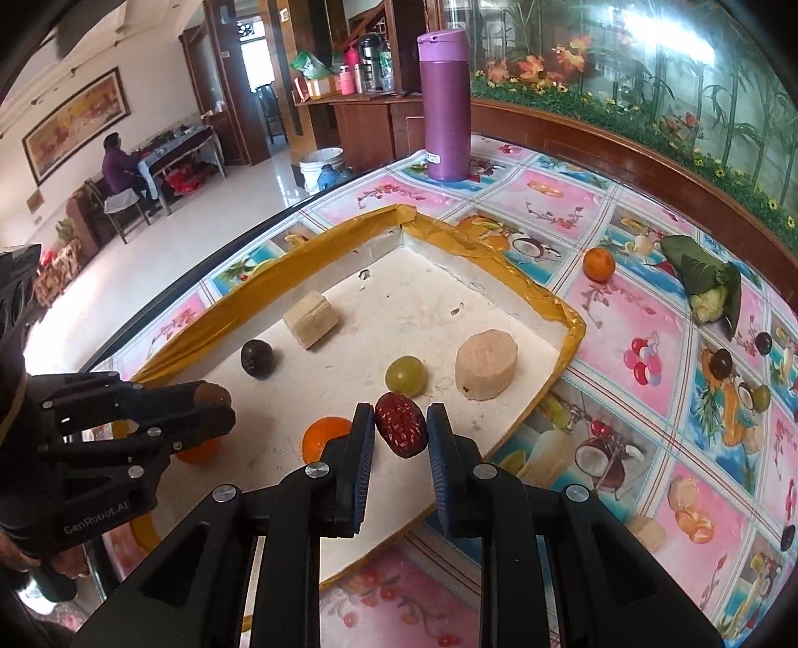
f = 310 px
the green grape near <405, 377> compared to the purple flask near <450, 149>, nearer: The green grape.
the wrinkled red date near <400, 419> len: 3 cm.
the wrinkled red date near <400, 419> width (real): 2 cm.
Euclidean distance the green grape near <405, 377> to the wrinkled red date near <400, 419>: 6 cm.
